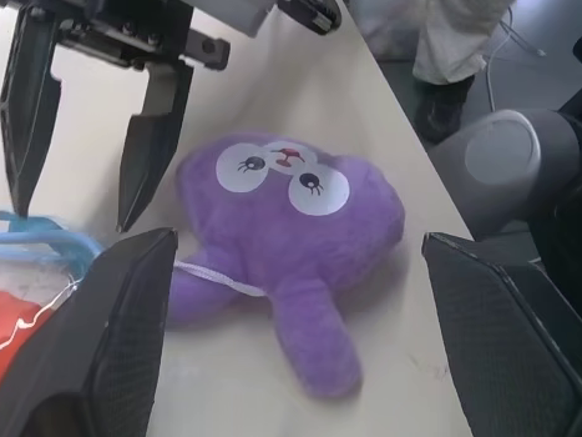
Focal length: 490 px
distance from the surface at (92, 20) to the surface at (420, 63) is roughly 991 millimeters
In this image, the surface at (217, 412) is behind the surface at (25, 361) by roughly 130 millimeters.
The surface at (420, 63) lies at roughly 1067 millimeters from the camera.
